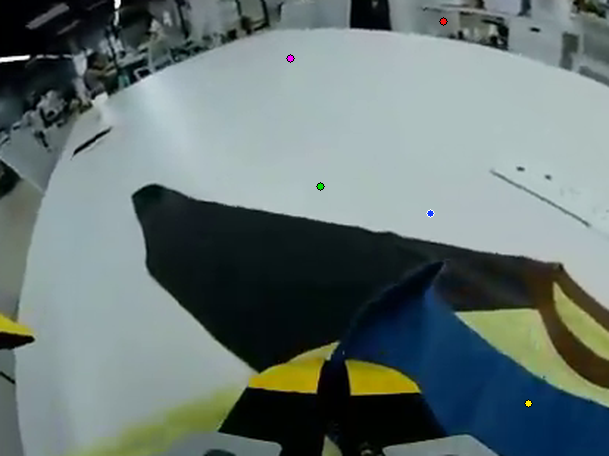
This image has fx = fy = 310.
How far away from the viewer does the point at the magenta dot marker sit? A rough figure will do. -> 794 mm
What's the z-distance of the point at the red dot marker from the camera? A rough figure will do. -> 2118 mm
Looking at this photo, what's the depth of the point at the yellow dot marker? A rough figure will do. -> 118 mm
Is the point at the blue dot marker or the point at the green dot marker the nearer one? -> the point at the blue dot marker
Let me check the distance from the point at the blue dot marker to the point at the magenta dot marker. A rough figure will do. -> 728 mm
